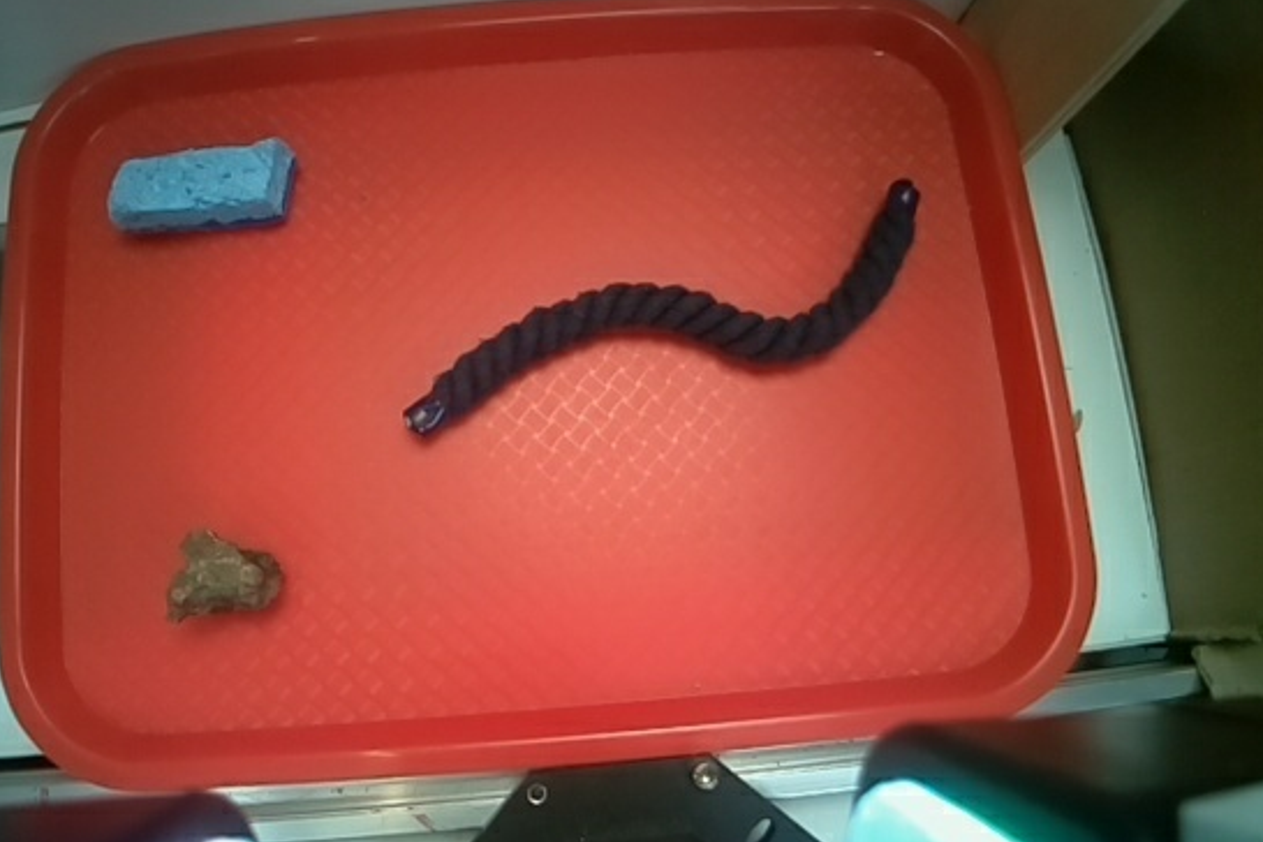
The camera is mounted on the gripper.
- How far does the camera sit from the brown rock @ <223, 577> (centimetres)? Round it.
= 26
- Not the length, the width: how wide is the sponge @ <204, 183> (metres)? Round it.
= 0.03
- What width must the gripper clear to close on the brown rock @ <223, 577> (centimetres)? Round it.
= 4
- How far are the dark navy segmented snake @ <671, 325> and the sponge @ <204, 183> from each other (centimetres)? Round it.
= 19
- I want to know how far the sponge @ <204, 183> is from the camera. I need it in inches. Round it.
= 11
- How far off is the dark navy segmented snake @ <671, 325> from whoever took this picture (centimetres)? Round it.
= 28
